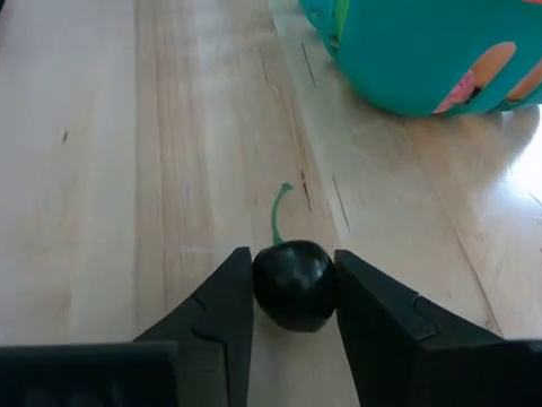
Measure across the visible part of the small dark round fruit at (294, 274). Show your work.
Physical span: about 2.4 cm
Edges: (294, 241), (294, 330)
Apparent span = 330 - 241 = 89 px
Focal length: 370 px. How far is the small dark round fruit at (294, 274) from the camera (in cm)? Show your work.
Distance from the camera = focal length * physical span / apparent span = 370 * 2.4 / 89 = 10.0 cm
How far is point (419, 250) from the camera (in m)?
0.133
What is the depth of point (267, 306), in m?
0.099
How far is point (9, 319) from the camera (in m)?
0.105
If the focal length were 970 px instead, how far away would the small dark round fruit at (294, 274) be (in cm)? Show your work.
Distance from the camera = focal length * physical span / apparent span = 970 * 2.4 / 89 = 26.2 cm
